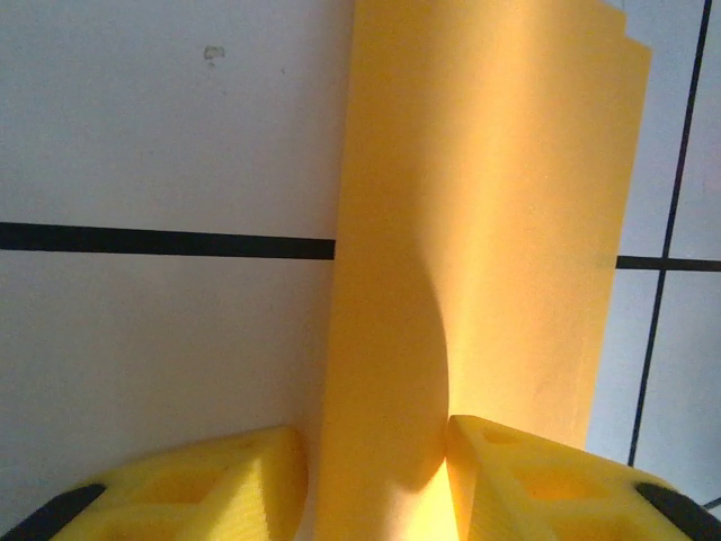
Answer this for the image: the spot at x=631, y=148 closer to the camera than the spot at x=159, y=250?
(1) No
(2) Yes

1

Answer this for the image: the spot at x=127, y=162 closer to the camera than the spot at x=620, y=151?
(1) Yes
(2) No

1

Estimate how far from the lens the spot at x=99, y=289 is.
(1) 1.4 cm
(2) 2.9 cm
(3) 13.6 cm
(4) 6.3 cm

4

I need to know: is the spot at x=141, y=262 over 3 cm from the camera?
(1) No
(2) Yes

2

What's the z-distance of the spot at x=424, y=20 from the camera?
(1) 14.0 cm
(2) 27.9 cm
(3) 3.5 cm
(4) 7.1 cm

4

Distance of the spot at x=127, y=162 relative to the spot at x=159, y=250?

1.3 cm

